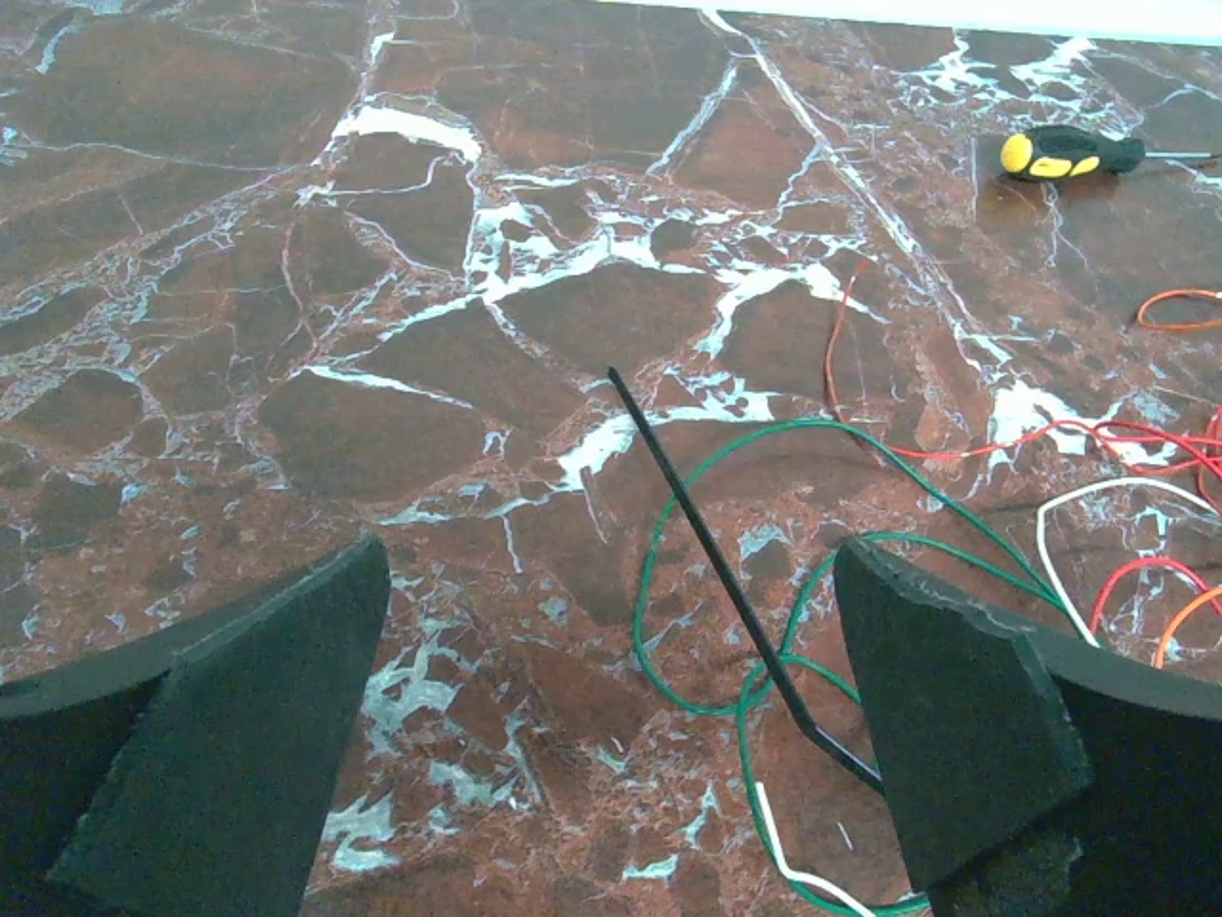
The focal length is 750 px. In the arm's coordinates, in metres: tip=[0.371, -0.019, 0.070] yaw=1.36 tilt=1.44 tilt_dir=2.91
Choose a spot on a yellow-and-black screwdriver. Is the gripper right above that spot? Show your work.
Yellow-and-black screwdriver: pixel (1051, 151)
Spot straight below the gripper: (552, 660)
Error right in the image ≈ 0.229 m
Error up in the image ≈ 0.254 m
Image right, in the arm's axes = (cos(yaw), sin(yaw)) = (cos(1.36), sin(1.36)) = (0.209, 0.978)
Image up, in the arm's axes = (-sin(yaw), cos(yaw)) = (-0.978, 0.209)
Move = error right · image right + error up · image up = 0.229 · (0.209, 0.978) + 0.254 · (-0.978, 0.209) = (-0.201, 0.277) m
New position = tip + move = (0.371, -0.019) + (-0.201, 0.277) = (0.170, 0.258) m
Distance to move = √((-0.201)² + 0.277²) = 0.342 m
Lined up (within 0.02 m)? 0.342 ≥ 0.02, so no
